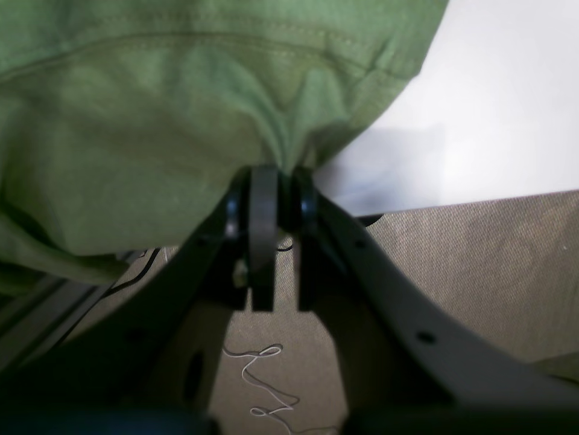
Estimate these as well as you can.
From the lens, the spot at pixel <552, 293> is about 85 centimetres away.
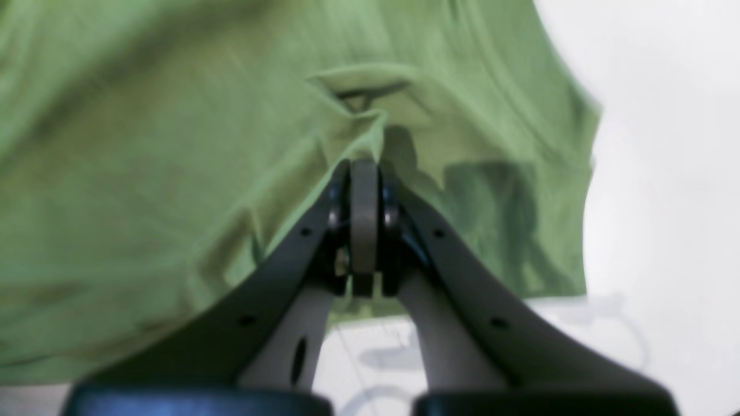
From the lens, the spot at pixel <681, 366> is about 18 centimetres away.
